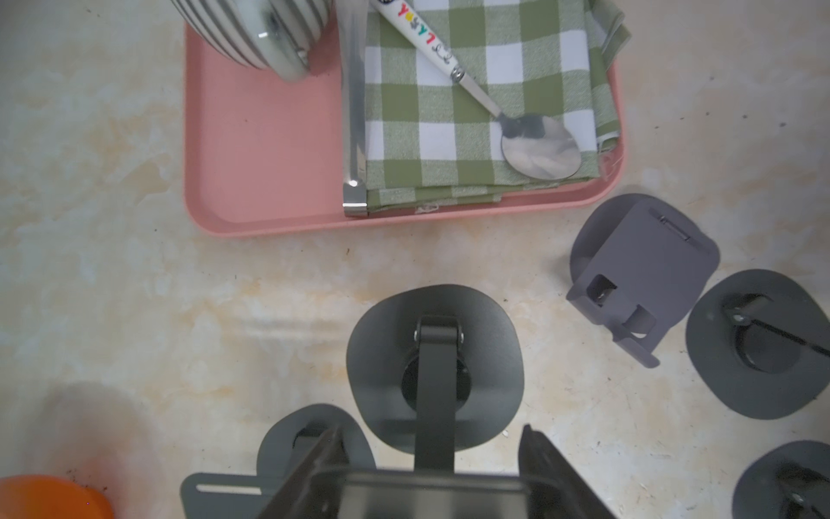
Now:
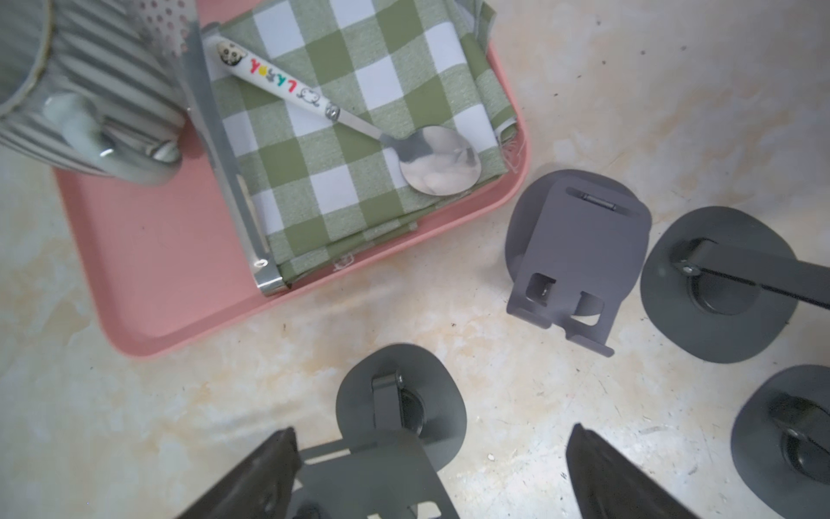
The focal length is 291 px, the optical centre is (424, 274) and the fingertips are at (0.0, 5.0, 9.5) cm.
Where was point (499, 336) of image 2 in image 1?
[544, 324]
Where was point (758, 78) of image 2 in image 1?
out of view
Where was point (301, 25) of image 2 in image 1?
out of view
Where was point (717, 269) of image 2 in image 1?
[769, 322]
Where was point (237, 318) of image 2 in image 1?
[312, 226]
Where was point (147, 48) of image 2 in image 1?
out of view
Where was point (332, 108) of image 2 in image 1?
[459, 70]
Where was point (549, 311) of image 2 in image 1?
[602, 312]
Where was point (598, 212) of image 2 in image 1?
[672, 239]
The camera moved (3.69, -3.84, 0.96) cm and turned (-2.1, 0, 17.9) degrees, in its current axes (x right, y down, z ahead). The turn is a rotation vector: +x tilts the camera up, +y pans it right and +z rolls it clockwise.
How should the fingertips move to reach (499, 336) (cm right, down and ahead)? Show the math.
Match in image 1: (544, 324)
Lens distortion: small
With the camera's turn undone = (544, 324) rotated by (2.1, 0, -17.9) degrees = (551, 274)
Parallax in y = 274 - 336 = -62 px
Pixels from centre = 274 - 274 = 0 px
Depth = (focal length · move down - pixels from centre · move ahead) / parallax = (291 · (-3.84) - 0 · 0.96) / (-62) = (-1117.44 - 0) / (-62) = -1117.44 / (-62) = 18.0 cm
Right of the camera ≈ 4.6 cm
Down from the camera ≈ 3.6 cm
Offset = (right, down, depth) - fingertips = (4.6, 3.6, 18.0) - (0.0, 5.0, 9.5) = (4.6, -1.4, 8.5) cm
Would closing now pinch that exact spot? no
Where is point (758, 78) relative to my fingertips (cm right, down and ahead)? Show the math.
Match in image 1: out of view, so can't triangulate
Depth by eye ≈ 17.0 cm
Right of the camera ≈ 19.5 cm
Down from the camera ≈ -10.9 cm
Offset = (right, down, depth) - fingertips = (19.5, -10.9, 17.0) - (0.0, 5.0, 9.5) = (19.5, -15.9, 7.5) cm
Would closing now pinch that exact spot? no
